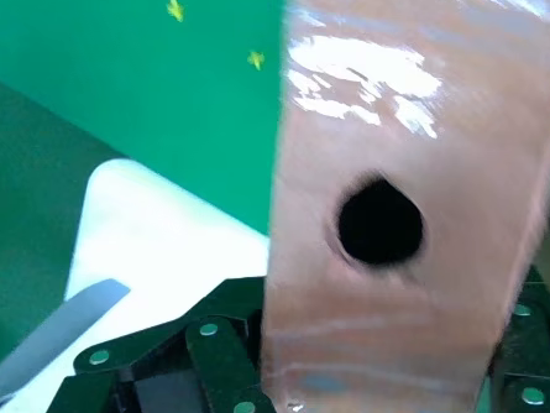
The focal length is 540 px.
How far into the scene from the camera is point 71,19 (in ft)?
1.349

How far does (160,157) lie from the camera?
440mm

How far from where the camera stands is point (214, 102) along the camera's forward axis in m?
0.396

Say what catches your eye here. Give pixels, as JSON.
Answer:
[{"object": "box", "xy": [414, 119]}]

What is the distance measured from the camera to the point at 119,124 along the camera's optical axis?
440 millimetres

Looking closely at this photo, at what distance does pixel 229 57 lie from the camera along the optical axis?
374mm

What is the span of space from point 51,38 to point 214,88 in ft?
0.429

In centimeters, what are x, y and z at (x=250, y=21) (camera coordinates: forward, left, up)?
(35.5, 1.4, 11.7)

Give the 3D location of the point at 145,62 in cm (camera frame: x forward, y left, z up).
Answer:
(40.4, 8.9, 10.1)

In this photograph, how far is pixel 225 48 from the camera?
1.221ft

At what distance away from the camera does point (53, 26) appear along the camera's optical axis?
1.379 feet

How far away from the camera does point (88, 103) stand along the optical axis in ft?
1.450
